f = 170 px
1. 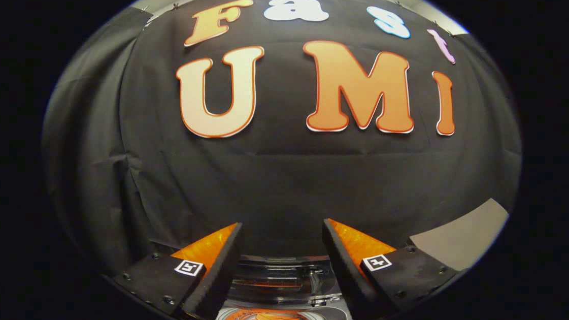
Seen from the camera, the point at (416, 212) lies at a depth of 491 mm.
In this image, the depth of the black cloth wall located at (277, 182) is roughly 511 mm.
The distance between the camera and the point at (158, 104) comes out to 495 mm.
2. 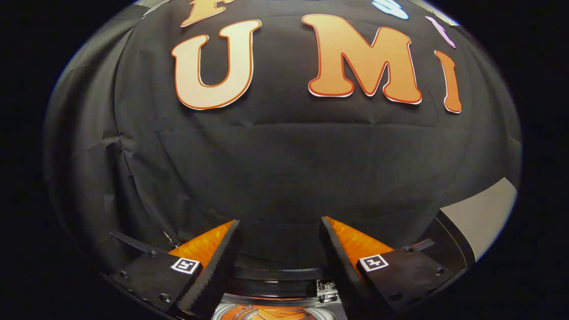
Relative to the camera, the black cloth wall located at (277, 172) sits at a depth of 486 mm.
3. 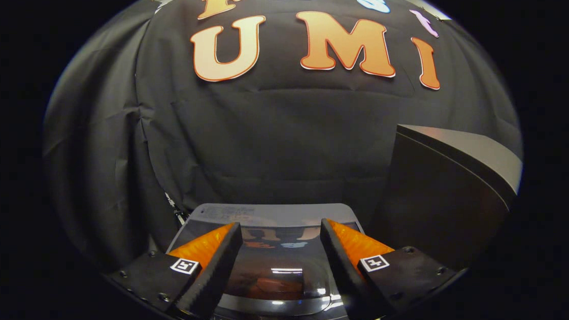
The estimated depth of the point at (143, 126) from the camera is 551 mm.
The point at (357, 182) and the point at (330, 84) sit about 456 mm from each other.
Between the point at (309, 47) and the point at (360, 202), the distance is 764 mm.
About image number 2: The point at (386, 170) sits 445 mm from the camera.
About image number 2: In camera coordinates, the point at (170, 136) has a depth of 498 mm.
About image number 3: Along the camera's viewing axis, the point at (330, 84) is 506 mm out.
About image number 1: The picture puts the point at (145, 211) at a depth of 530 mm.
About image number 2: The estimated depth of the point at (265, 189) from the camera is 512 mm.
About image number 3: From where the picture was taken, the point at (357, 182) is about 652 mm away.
